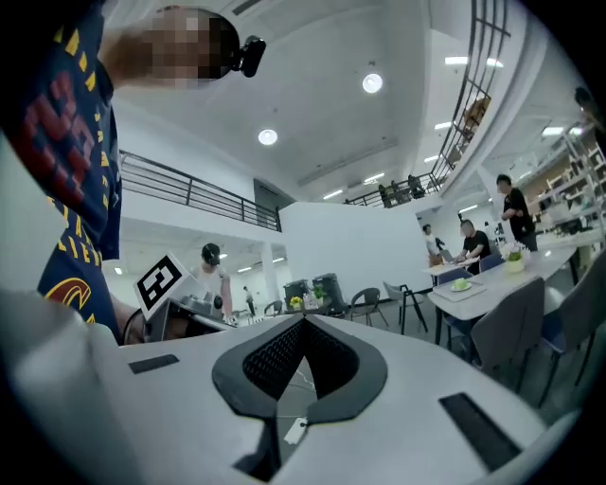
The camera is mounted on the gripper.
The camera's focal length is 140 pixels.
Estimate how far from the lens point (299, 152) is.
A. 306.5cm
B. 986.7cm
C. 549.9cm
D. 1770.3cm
C
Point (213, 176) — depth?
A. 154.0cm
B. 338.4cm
B
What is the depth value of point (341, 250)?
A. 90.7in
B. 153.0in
B
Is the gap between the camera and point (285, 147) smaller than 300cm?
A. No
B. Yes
A
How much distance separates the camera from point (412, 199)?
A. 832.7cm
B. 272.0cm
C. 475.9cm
C
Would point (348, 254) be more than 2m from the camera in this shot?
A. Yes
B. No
A
